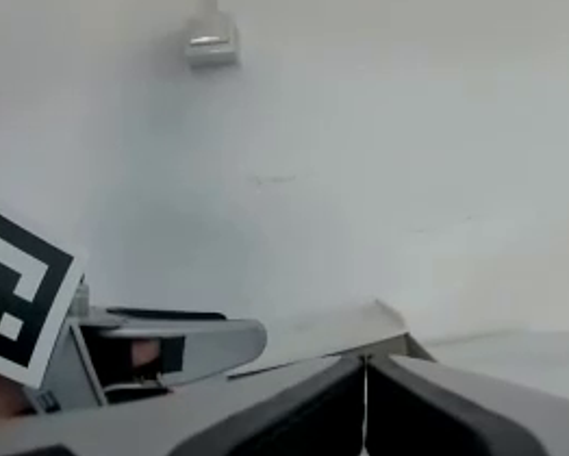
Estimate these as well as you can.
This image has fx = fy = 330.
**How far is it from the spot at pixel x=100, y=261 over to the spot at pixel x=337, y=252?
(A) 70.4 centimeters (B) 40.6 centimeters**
B

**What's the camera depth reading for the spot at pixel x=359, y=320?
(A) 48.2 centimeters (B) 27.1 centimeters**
A

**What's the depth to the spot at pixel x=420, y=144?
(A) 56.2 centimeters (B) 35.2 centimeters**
A

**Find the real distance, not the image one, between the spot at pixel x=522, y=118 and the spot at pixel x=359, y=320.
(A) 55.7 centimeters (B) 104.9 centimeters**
A

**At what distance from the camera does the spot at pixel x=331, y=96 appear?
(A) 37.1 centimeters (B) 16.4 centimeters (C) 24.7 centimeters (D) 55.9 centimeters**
D

